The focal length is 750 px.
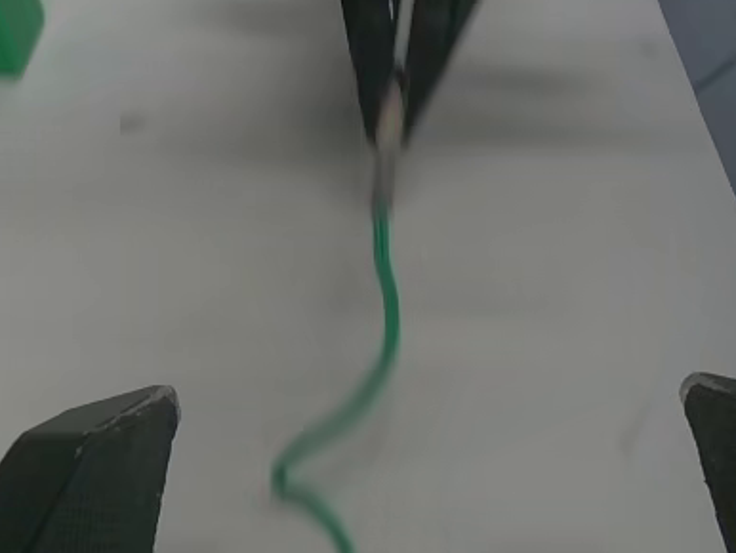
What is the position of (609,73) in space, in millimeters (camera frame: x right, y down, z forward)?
(72, -60, 229)

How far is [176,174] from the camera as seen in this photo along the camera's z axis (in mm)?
197

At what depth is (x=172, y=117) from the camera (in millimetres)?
210

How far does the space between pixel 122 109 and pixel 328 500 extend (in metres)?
0.128

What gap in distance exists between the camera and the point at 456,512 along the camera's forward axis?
14.1cm

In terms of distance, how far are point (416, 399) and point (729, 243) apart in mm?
96

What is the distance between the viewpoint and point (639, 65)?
0.765 ft

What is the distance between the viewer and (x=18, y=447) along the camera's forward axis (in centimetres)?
7.2

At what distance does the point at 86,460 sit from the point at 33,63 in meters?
0.185

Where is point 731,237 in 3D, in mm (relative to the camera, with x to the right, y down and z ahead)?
(93, -10, 194)

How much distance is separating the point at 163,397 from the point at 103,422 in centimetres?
2.0

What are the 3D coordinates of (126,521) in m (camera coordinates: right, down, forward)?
(-0.026, 0.027, 0.080)

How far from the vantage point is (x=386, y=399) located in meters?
0.156

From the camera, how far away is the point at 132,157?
200mm

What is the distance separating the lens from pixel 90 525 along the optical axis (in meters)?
0.070

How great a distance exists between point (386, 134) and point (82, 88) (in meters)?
0.100

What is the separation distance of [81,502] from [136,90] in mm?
170

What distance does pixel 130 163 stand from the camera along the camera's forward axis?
0.654 ft
